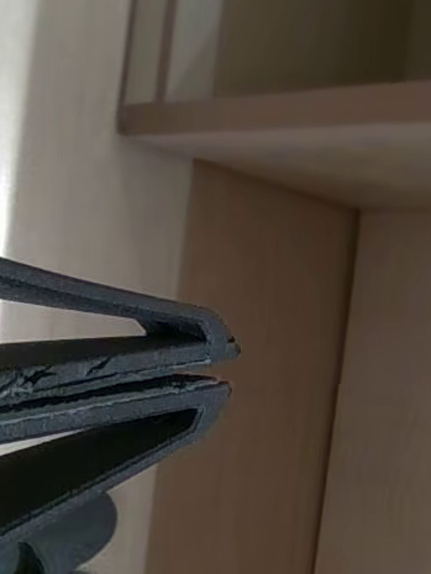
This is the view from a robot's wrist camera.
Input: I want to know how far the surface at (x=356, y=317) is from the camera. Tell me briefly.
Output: Around 131.3 cm.
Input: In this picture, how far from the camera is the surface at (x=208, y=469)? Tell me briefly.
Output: 110.7 cm or so.
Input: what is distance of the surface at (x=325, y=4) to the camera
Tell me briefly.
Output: Approximately 109.1 cm.
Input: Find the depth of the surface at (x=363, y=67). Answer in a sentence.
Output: The camera is 115.7 cm from the surface at (x=363, y=67).
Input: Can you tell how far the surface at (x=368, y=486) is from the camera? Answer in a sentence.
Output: It's 126.4 cm away.
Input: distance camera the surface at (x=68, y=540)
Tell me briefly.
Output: Roughly 87.0 cm from the viewpoint.
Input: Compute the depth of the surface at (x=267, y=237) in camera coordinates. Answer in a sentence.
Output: I'd say 115.3 cm.
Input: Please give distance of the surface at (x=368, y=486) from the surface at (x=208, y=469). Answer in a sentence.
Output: That's roughly 30.5 cm.
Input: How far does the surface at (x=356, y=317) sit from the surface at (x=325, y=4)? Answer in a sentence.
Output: The distance is about 49.5 cm.
